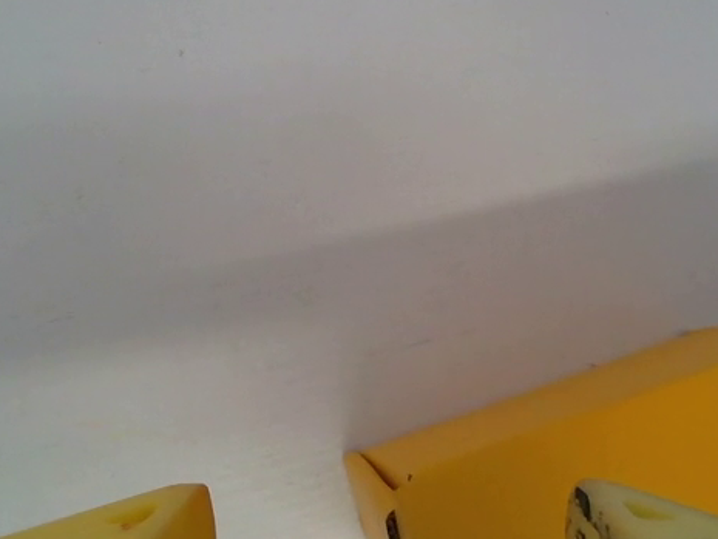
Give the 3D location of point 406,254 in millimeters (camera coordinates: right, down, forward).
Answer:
(19, -6, 233)

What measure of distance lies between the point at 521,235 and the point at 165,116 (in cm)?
14.3

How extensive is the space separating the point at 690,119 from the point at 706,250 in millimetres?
57

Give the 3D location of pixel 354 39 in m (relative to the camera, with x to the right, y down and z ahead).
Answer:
(-0.002, -0.090, 0.241)

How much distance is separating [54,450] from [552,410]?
167 mm

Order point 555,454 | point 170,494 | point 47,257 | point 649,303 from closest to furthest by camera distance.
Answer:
1. point 170,494
2. point 555,454
3. point 47,257
4. point 649,303

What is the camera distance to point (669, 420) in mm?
148

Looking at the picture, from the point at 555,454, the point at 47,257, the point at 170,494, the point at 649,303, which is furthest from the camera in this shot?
the point at 649,303

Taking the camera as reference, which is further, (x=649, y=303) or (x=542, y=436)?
(x=649, y=303)

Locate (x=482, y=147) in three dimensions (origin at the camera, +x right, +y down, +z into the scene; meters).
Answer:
(0.049, -0.049, 0.242)

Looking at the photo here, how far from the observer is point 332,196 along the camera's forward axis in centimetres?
23.2

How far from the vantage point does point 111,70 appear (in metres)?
0.229

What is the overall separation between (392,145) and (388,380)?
9.0 cm

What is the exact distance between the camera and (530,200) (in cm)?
24.1

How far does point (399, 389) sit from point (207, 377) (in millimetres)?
70

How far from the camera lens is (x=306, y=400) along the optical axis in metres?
0.222

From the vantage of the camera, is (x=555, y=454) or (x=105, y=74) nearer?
(x=555, y=454)

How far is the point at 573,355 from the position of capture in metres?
0.235

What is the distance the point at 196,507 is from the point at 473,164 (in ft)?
0.604

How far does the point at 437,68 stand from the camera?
24.4 centimetres

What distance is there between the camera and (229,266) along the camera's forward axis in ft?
0.739

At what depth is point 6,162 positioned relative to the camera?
0.725 ft

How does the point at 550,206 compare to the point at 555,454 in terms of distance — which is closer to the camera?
the point at 555,454
